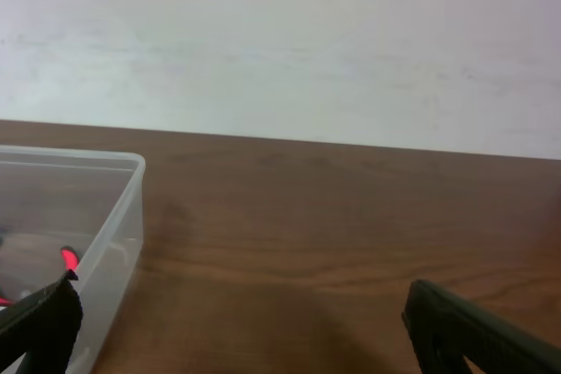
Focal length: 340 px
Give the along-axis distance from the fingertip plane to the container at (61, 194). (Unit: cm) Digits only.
22.8

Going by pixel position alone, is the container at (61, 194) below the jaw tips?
no

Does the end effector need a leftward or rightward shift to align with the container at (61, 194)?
left

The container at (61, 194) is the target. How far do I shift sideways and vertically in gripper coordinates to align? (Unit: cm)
left: 17.8, then down: 7.9

